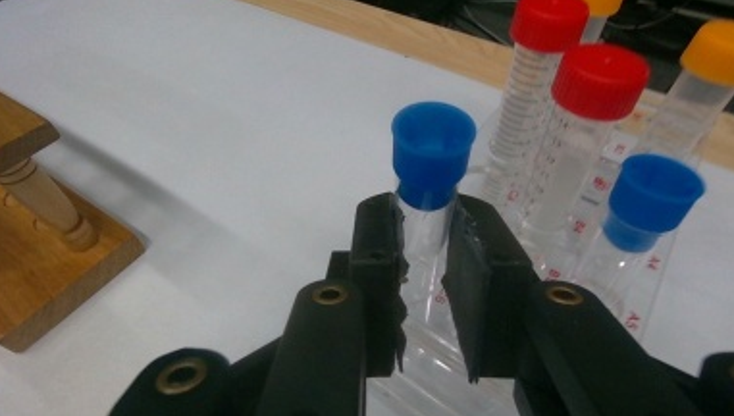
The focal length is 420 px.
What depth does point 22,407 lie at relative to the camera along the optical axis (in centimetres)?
17.6

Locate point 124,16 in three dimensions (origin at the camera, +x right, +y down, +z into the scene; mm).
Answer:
(-233, -184, 406)

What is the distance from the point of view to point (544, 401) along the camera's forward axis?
2.63 inches

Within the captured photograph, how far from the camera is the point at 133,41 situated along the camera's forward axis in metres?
0.375

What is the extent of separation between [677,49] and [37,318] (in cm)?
190.2

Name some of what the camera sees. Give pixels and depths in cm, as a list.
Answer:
- blue-capped tube [430,182]: 7.0 cm

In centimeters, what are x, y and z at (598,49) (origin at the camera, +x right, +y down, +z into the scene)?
(5.9, -4.1, 10.5)

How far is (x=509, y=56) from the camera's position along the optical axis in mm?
376

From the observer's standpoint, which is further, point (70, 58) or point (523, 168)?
point (70, 58)

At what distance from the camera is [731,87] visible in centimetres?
12.2

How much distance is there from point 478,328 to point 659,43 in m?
1.876

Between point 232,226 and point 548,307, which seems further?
point 232,226

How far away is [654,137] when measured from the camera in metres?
0.146

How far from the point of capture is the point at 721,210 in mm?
229

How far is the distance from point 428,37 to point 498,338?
379mm

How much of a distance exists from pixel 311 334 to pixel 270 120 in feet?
0.833

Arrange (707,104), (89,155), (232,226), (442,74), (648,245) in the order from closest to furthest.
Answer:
(648,245), (707,104), (232,226), (89,155), (442,74)

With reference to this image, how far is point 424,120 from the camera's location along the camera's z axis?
0.070m
